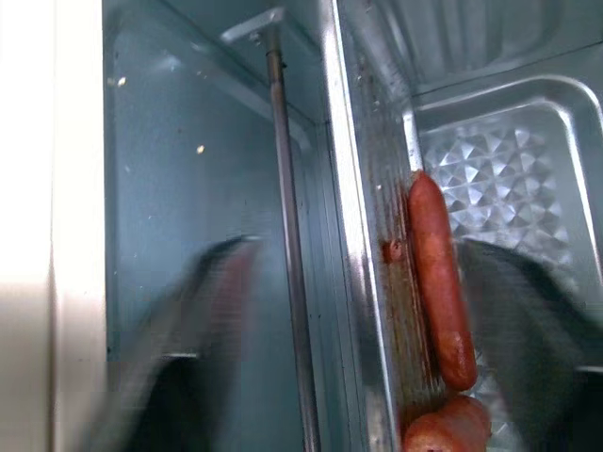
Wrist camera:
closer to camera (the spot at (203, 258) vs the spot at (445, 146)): the spot at (203, 258)
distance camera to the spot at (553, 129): 8.5 in
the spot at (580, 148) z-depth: 8.2 in
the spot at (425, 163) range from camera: 9.3 in
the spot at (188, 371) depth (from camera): 2.5 in
